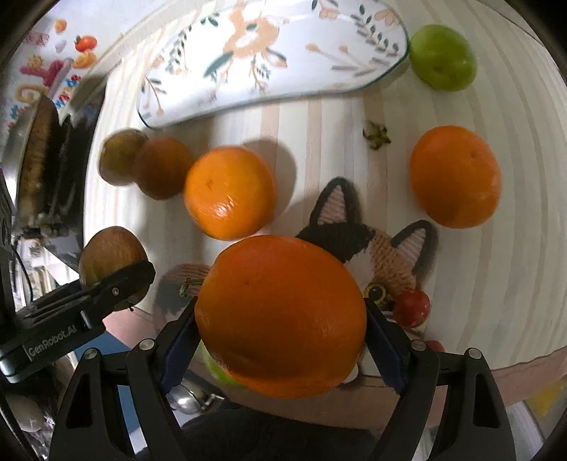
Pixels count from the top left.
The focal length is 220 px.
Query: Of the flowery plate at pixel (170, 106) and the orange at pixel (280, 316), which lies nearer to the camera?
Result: The orange is the nearer one.
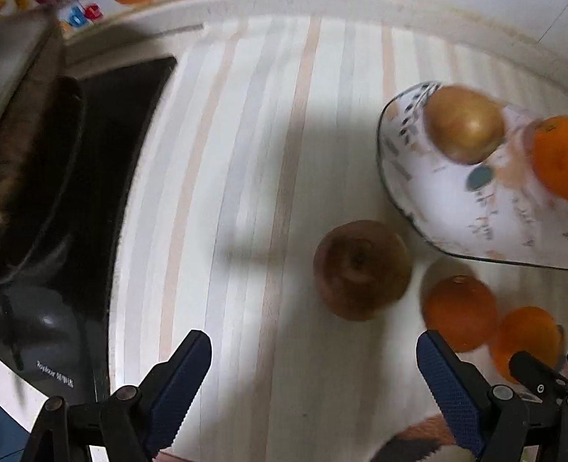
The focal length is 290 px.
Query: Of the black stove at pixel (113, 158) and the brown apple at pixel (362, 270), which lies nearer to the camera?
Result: The brown apple is the nearer one.
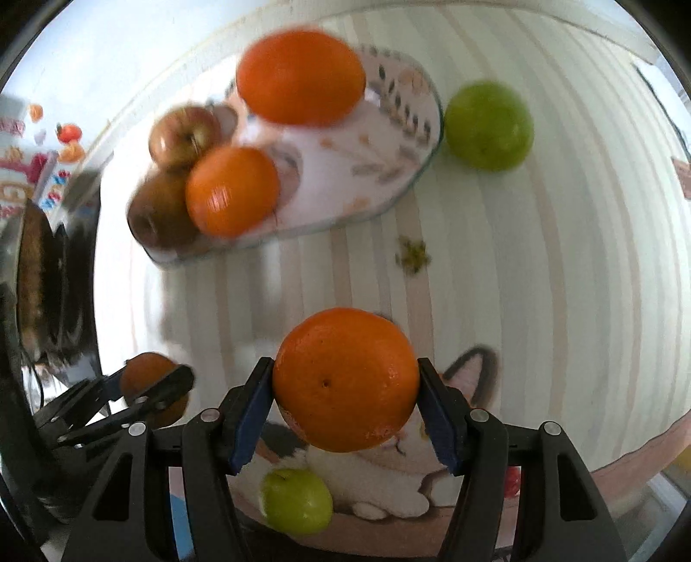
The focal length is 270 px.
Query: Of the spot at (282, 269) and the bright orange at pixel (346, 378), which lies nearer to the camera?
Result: The bright orange at pixel (346, 378) is the nearer one.
